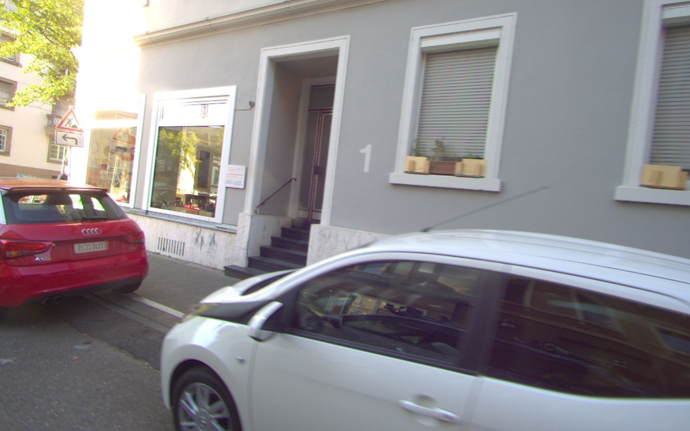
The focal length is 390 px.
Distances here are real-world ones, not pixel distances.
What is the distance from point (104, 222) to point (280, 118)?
12.1ft

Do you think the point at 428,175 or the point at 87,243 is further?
the point at 428,175

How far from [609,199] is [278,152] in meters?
5.24

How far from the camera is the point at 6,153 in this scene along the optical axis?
27.9m

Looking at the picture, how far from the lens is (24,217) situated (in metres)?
4.14

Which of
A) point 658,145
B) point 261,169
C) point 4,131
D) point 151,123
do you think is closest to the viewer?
point 658,145

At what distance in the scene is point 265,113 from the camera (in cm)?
690

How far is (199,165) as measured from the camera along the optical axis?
16.0 metres

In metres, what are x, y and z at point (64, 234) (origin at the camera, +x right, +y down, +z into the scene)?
(-2.94, 0.19, 4.02)

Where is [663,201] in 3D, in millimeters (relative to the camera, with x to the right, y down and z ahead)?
(3227, -136, 3962)

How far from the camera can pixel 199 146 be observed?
618 inches

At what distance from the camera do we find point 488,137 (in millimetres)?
5020

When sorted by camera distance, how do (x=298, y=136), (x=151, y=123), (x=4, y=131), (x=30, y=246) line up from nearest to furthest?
(x=30, y=246) → (x=298, y=136) → (x=151, y=123) → (x=4, y=131)

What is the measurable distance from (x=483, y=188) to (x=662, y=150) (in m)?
1.80

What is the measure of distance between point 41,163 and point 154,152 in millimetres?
29141

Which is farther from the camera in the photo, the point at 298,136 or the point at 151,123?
the point at 151,123

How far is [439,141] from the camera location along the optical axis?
530cm

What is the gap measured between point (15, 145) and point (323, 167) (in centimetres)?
3175

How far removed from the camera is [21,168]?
28759 millimetres

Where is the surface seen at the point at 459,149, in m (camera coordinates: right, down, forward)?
(1.54, -0.85, 5.20)

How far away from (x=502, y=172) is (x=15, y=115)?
117 ft

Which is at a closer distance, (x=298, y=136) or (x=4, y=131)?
(x=298, y=136)

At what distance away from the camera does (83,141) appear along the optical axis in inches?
368
